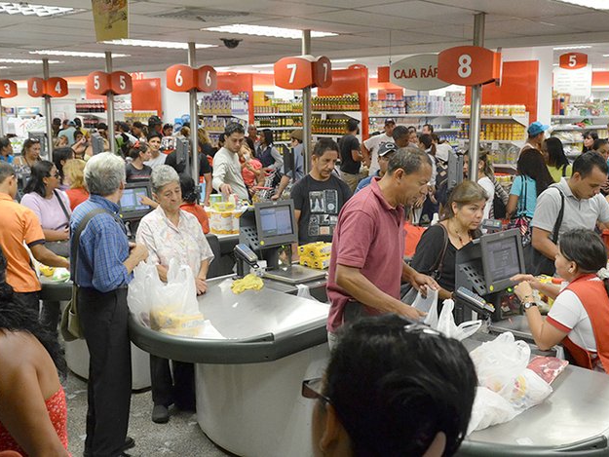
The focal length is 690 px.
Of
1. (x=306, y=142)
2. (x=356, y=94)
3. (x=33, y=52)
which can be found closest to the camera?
(x=306, y=142)

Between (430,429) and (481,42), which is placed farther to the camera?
(481,42)

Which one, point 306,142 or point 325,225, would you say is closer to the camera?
point 325,225

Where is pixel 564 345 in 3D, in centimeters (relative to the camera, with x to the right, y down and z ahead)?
(123, 55, 325)

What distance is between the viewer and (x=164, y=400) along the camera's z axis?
4438mm

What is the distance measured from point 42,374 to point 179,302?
59.4 inches

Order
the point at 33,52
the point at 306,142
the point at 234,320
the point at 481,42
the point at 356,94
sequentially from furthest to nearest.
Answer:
the point at 356,94, the point at 33,52, the point at 306,142, the point at 481,42, the point at 234,320

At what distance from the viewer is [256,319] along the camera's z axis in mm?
3682

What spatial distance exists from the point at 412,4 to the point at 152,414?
381 centimetres

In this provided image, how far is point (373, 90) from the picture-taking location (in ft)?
66.3

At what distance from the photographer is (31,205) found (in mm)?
5213

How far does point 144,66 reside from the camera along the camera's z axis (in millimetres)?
13723

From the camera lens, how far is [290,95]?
18482 millimetres

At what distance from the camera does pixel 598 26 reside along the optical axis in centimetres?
716

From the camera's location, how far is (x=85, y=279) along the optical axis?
3.49 m

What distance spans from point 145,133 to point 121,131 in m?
1.53

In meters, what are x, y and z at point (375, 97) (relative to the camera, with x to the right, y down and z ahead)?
(1.64, -3.02, 15.90)

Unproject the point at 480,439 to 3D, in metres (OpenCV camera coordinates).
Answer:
(0.61, 0.73, 2.37)

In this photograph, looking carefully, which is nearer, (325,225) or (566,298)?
(566,298)

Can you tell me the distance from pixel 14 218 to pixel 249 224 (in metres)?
1.47

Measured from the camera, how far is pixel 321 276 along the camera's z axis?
455cm

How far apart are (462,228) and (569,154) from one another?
941 centimetres

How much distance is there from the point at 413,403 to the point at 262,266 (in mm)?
3558
